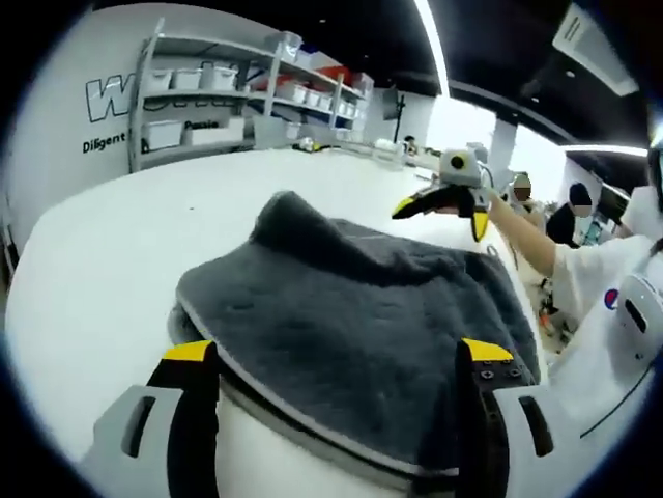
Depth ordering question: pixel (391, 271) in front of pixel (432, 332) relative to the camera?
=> no
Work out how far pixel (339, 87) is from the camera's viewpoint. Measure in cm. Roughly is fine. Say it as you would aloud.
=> three hundred five centimetres
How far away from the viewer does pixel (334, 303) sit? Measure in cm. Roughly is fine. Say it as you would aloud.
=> eighteen centimetres
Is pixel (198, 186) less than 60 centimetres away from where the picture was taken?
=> yes
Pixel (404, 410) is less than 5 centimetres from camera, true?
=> no
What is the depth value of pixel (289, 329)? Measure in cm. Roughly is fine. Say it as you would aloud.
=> fourteen centimetres
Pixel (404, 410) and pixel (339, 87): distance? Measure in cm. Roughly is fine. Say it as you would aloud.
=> four hundred eleven centimetres
